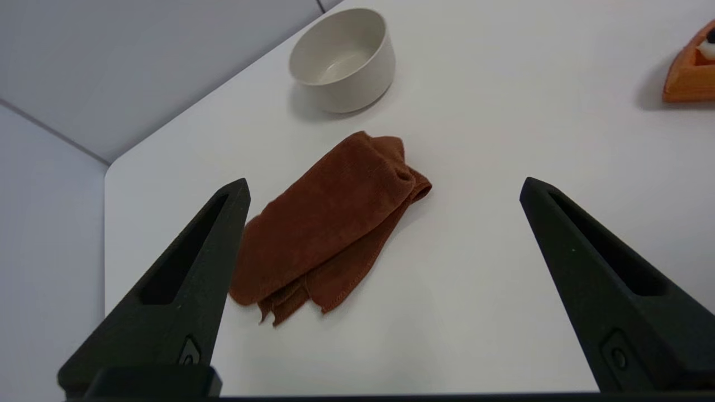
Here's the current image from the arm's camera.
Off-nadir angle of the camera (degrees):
37
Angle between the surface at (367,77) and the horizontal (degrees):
81
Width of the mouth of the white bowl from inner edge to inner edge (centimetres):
10.4
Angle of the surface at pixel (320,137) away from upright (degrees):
90
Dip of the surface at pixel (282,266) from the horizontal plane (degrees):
53
